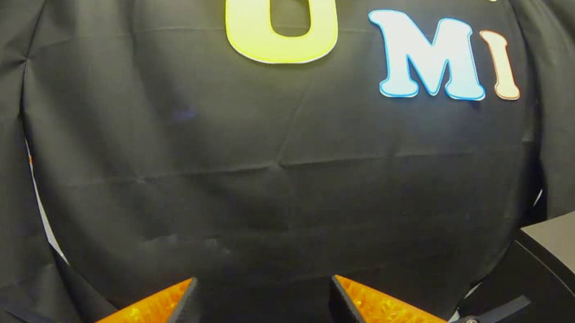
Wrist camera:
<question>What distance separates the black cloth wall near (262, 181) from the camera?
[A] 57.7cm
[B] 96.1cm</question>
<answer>A</answer>
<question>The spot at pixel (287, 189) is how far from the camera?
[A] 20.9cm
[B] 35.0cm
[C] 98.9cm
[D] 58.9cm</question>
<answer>D</answer>
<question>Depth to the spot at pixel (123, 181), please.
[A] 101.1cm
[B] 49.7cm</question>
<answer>B</answer>
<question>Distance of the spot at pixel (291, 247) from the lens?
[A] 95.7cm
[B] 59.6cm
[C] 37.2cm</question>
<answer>B</answer>
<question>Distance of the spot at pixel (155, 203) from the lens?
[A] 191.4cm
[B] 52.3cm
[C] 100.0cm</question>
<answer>B</answer>
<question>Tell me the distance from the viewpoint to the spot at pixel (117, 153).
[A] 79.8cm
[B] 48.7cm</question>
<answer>B</answer>
